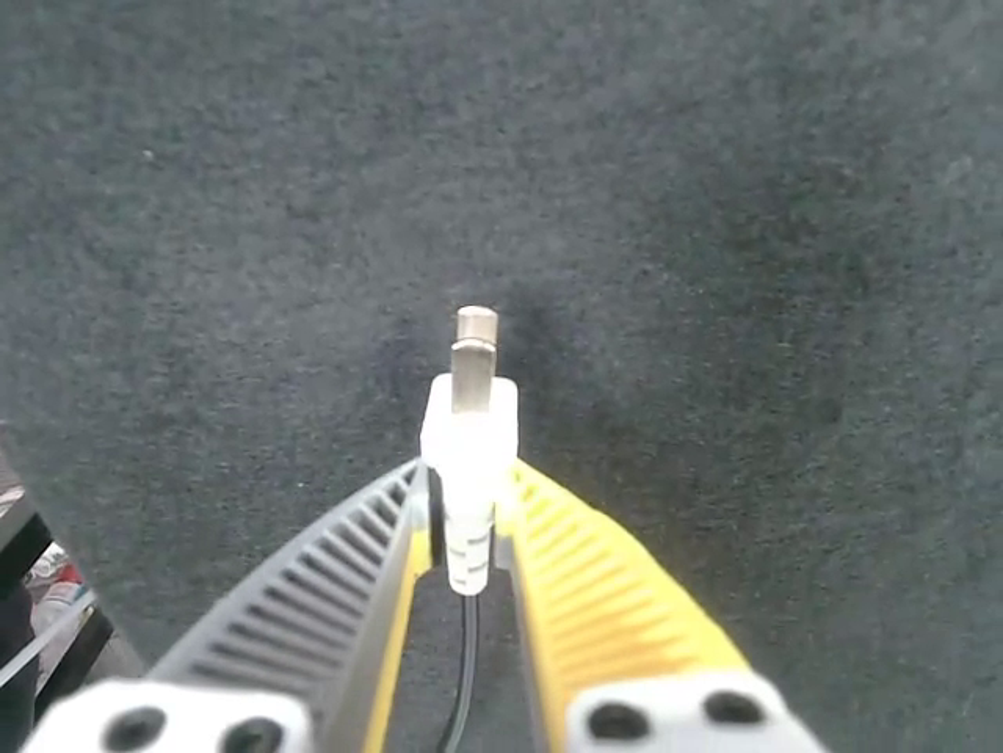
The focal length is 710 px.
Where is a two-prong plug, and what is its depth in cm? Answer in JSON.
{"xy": [467, 432], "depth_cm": 11.5}
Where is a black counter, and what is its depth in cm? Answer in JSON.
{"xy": [753, 236], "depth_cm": 13.4}
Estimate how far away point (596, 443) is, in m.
0.156
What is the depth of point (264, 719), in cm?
7.0
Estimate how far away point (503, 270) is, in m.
0.137
